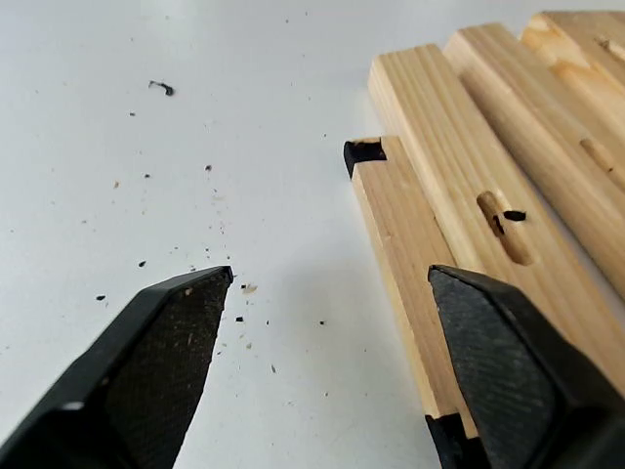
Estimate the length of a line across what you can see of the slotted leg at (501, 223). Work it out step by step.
Physical size ~ 4.4 cm
Endpoints: (454, 257), (538, 199)
Size in pixels = sqrt((538 - 454)**2 + (257 - 199)**2) = 102 px
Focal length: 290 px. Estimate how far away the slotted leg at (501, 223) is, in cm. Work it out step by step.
Depth = focal length * physical size / size in pixels = 290 * 4.4 / 102 = 12.5 cm
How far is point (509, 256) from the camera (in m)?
0.117
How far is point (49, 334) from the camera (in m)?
0.107
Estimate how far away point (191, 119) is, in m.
0.157
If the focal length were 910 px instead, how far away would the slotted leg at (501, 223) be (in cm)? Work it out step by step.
Depth = focal length * physical size / size in pixels = 910 * 4.4 / 102 = 39.3 cm
